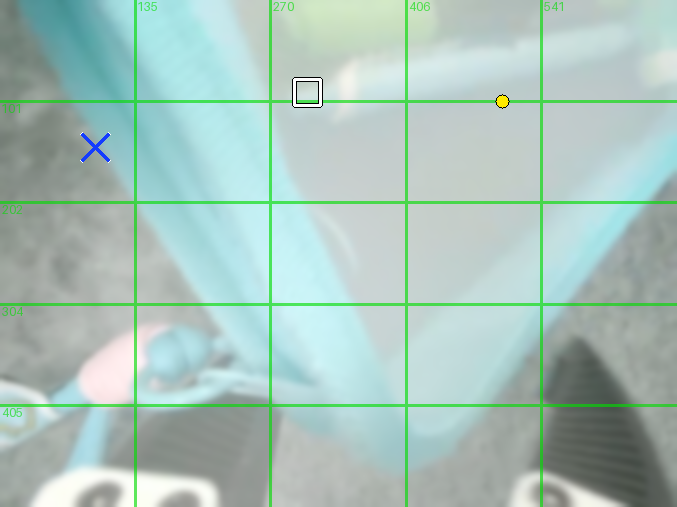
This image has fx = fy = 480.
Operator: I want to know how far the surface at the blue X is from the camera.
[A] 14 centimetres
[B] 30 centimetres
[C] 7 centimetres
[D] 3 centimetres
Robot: A
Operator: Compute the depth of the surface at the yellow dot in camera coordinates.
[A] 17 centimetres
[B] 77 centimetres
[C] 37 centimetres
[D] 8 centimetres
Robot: A
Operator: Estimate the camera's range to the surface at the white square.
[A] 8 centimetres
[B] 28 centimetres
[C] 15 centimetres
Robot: C
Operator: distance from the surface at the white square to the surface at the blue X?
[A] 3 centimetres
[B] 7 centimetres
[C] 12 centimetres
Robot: B
